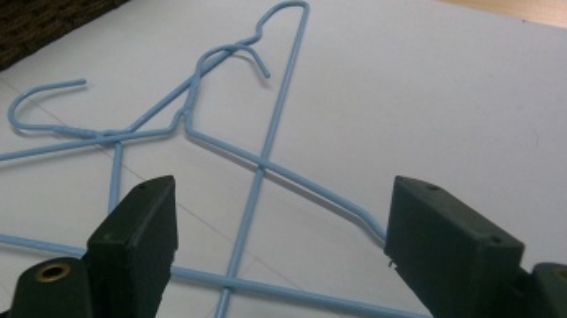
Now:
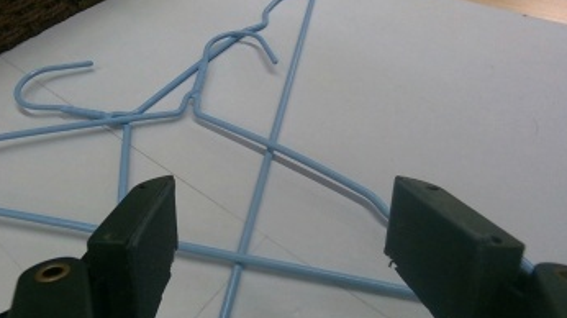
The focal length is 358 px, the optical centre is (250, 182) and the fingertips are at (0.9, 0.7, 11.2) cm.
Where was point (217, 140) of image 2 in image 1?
[208, 157]
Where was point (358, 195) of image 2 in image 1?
[350, 214]
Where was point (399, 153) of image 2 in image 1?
[394, 167]
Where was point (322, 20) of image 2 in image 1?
[316, 31]
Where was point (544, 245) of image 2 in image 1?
[545, 254]
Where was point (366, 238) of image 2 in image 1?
[359, 259]
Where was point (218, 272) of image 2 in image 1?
[207, 297]
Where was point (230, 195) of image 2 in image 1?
[220, 216]
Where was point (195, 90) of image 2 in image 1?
[186, 106]
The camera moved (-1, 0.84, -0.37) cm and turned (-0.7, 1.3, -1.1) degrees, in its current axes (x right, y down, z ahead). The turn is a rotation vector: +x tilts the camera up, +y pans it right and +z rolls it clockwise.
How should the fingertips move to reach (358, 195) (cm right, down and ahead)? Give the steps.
In image 1: (350, 214)
Lens distortion: small
Without the rotation = (350, 214) rotated by (0.7, -1.3, 1.1) degrees = (341, 211)
Parallax in x = 341 - 358 = -17 px
Pixels from centre = 341 - 250 = 91 px
Depth = (focal length × move right - pixels from centre × move ahead) / parallax = (358 × (-1) - 91 × (-0.37)) / (-17) = (-358 - (-33.67)) / (-17) = -324.33 / (-17) = 19.1 cm
Right of the camera = (x - centre x) × depth / focal length = (358 - 250) × 19.1 / 358 = 5.8 cm
Down from the camera = (y - centre y) × depth / focal length = (195 - 182) × 19.1 / 358 = 0.7 cm
From the fingertips = (right, down, depth) - fingertips = (5.8, 0.7, 19.1) - (0.9, 0.7, 11.2) = (4.9, 0.0, 7.9) cm
Between the fingers? no
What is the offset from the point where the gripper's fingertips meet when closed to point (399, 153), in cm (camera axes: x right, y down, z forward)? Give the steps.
In image 1: (394, 167)
Lens distortion: small
Without the rotation = (394, 167) rotated by (0.7, -1.3, 1.1) degrees = (385, 165)
Parallax in x = 385 - 399 = -14 px
Pixels from centre = 385 - 250 = 135 px
Depth = (focal length × move right - pixels from centre × move ahead) / parallax = (358 × (-1) - 135 × (-0.37)) / (-14) = (-358 - (-49.95)) / (-14) = -308.05 / (-14) = 22.0 cm
Right of the camera = (x - centre x) × depth / focal length = (399 - 250) × 22.0 / 358 = 9.2 cm
Down from the camera = (y - centre y) × depth / focal length = (153 - 182) × 22.0 / 358 = -1.8 cm
From the fingertips = (right, down, depth) - fingertips = (9.2, -1.8, 22.0) - (0.9, 0.7, 11.2) = (8.3, -2.5, 10.8) cm
Between the fingers? no
